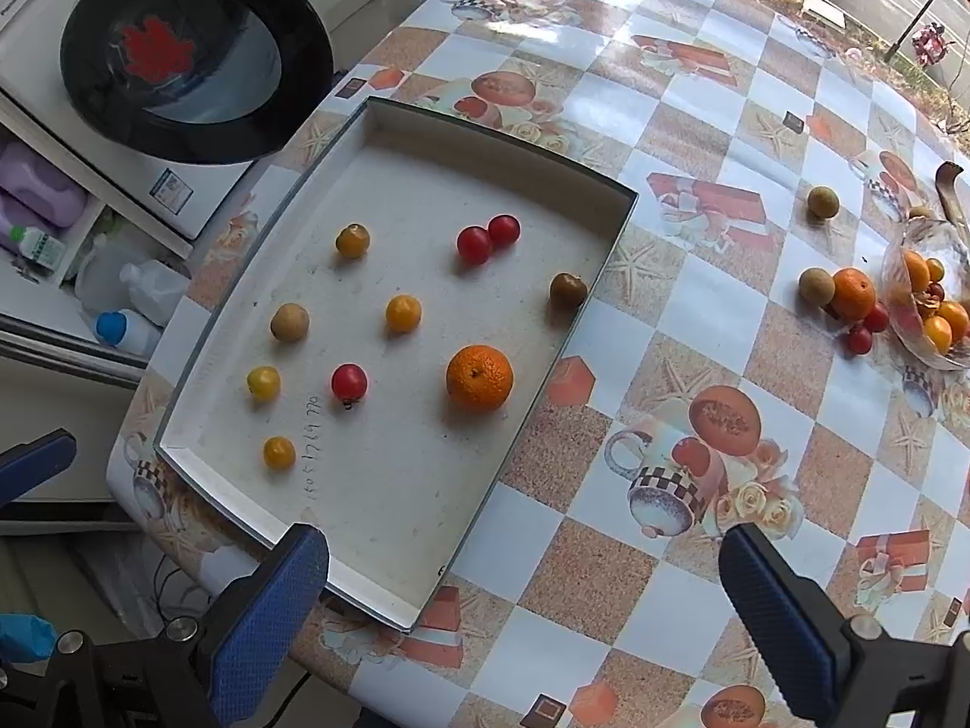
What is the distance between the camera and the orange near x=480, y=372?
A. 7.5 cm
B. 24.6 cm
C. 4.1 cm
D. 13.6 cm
B. 24.6 cm
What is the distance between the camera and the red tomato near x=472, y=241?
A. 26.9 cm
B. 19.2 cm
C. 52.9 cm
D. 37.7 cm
A. 26.9 cm
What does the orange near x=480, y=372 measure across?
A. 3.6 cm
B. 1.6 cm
A. 3.6 cm
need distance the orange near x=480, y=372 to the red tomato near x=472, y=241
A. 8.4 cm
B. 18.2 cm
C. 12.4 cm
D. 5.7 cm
A. 8.4 cm
